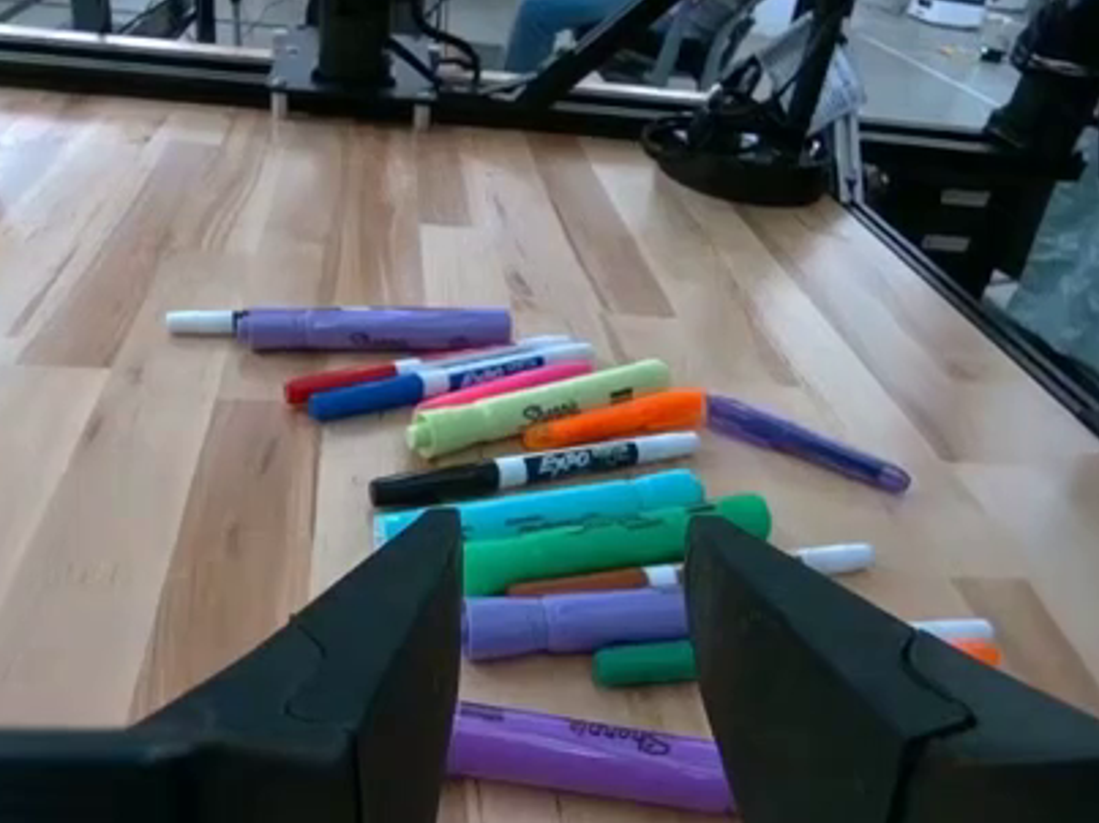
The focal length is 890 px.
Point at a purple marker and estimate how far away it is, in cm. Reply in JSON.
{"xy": [514, 748], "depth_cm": 22.9}
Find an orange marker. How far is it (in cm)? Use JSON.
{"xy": [672, 410], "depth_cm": 38.2}
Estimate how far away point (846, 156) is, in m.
0.690
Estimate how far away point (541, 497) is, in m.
0.312
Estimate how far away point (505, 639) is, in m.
0.264
